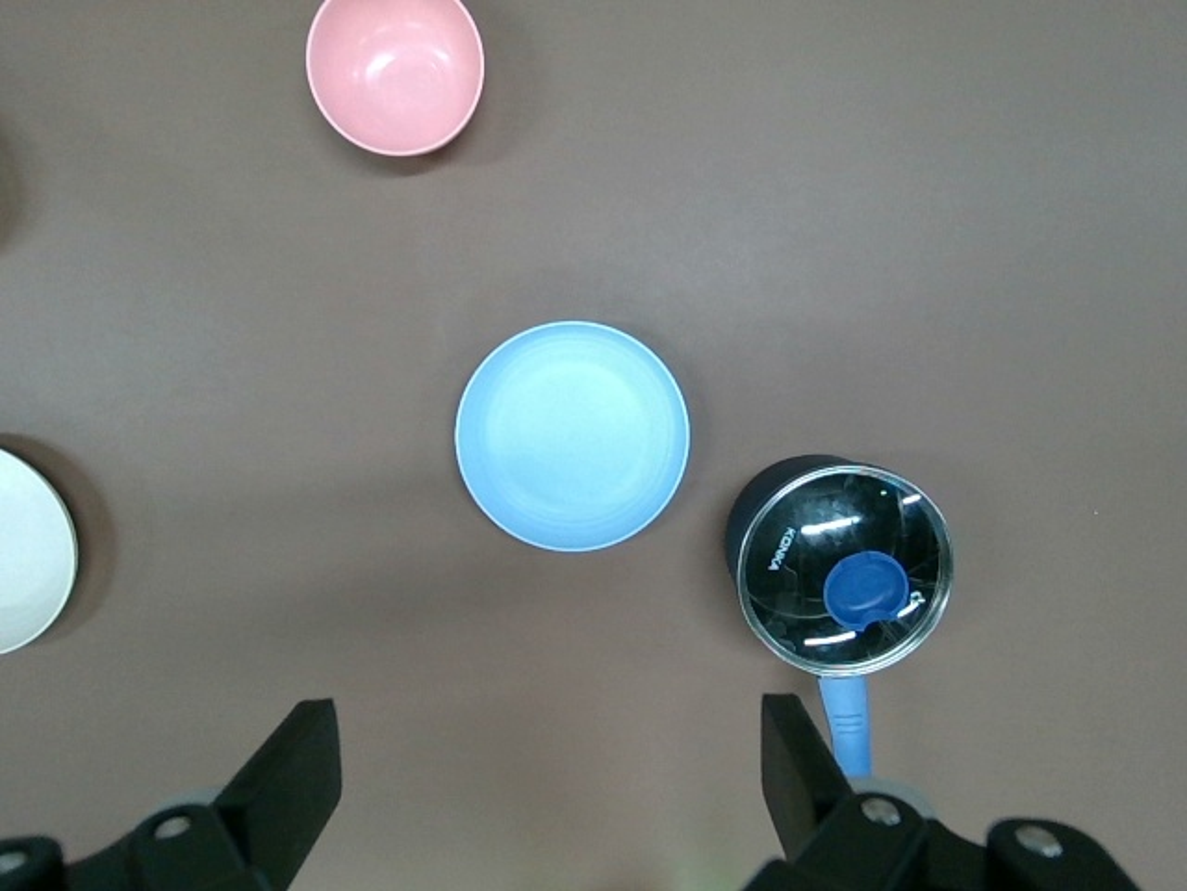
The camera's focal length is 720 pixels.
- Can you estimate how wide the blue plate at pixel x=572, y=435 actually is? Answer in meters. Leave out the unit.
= 0.203
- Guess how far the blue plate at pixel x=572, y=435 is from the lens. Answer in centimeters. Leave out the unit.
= 63.7
